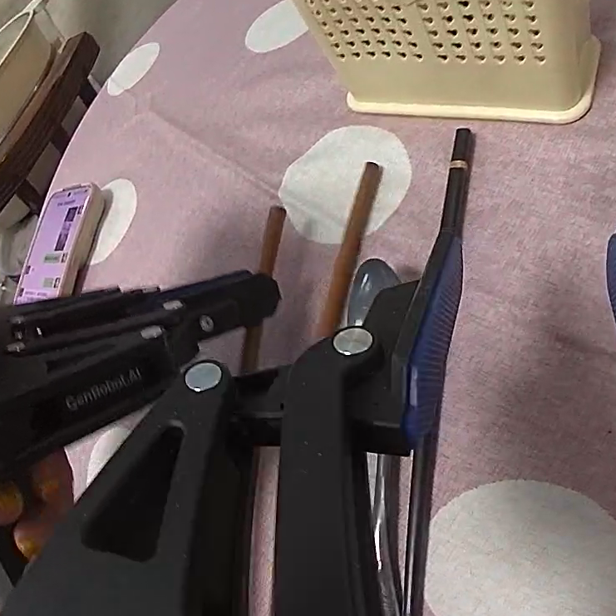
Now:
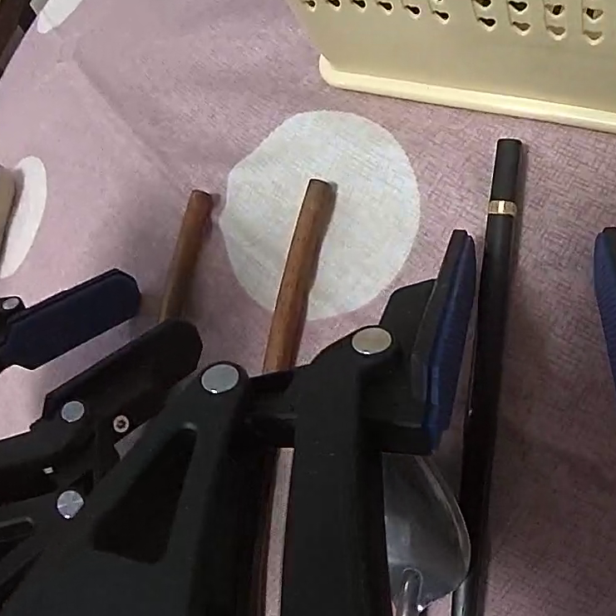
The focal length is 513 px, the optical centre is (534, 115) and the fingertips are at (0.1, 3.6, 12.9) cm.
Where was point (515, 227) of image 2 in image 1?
[465, 176]
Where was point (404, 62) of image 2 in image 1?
[399, 91]
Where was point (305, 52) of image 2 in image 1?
[337, 94]
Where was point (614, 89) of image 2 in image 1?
[523, 95]
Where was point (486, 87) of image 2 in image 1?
[448, 101]
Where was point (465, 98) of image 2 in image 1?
[437, 110]
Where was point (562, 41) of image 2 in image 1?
[484, 65]
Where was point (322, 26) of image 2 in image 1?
[349, 71]
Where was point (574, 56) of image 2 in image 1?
[495, 76]
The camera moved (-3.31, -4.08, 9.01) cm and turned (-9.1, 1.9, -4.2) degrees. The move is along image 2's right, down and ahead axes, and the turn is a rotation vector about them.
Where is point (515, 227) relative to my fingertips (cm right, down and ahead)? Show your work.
Same point in image 1: (465, 176)
Lens distortion: small
With the camera's turn undone = (465, 176) rotated by (9.1, -1.9, 4.2) degrees = (447, 89)
Shift in y = 89 − 227 = -138 px
Pixels from centre = 89 − 115 = -26 px
Depth = (focal length × move down − pixels from centre × move ahead) ÷ shift = (513 × (-4.08) − (-26) × 9.01) ÷ (-138) = (-2093.04 − (-234.26)) ÷ (-138) = -1858.78 ÷ (-138) = 13.5 cm
Right of the camera = (x − centre x) × depth ÷ focal length = (515 − 534) × 13.5 ÷ 513 = -0.5 cm
Down from the camera = (y − centre y) × depth ÷ focal length = (227 − 115) × 13.5 ÷ 513 = 2.9 cm
From the fingertips = (right, down, depth) − fingertips = (-0.5, 2.9, 13.5) − (0.1, 3.6, 12.9) = (-0.6, -0.7, 0.6) cm
If I closed now, would that point be between the fingertips? maybe
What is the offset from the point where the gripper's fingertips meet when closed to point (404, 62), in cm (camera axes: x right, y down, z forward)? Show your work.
Same point in image 1: (399, 91)
Lens distortion: small
With the camera's turn undone = (399, 91) rotated by (9.1, -1.9, 4.2) degrees = (383, -3)
Shift in y = -3 − 62 = -65 px
Pixels from centre = -3 − 115 = -118 px
Depth = (focal length × move down − pixels from centre × move ahead) ÷ shift = (513 × (-4.08) − (-118) × 9.01) ÷ (-65) = (-2093.04 − (-1063.18)) ÷ (-65) = -1029.86 ÷ (-65) = 15.8 cm
Right of the camera = (x − centre x) × depth ÷ focal length = (404 − 534) × 15.8 ÷ 513 = -4.0 cm
Down from the camera = (y − centre y) × depth ÷ focal length = (62 − 115) × 15.8 ÷ 513 = -1.6 cm
From the fingertips = (right, down, depth) − fingertips = (-4.0, -1.6, 15.8) − (0.1, 3.6, 12.9) = (-4.1, -5.2, 2.9) cm
If I closed now, would that point be between the fingertips? no
